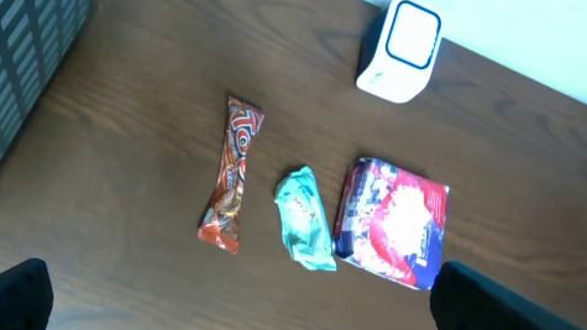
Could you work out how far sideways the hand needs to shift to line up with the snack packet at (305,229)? right by 7.8 centimetres
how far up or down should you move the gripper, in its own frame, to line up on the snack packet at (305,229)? down by 22.2 centimetres
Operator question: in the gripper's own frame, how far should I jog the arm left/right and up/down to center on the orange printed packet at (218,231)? left by 2.2 centimetres, then down by 21.2 centimetres
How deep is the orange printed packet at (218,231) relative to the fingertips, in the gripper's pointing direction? 28.3 centimetres
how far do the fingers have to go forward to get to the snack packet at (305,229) 30.0 centimetres
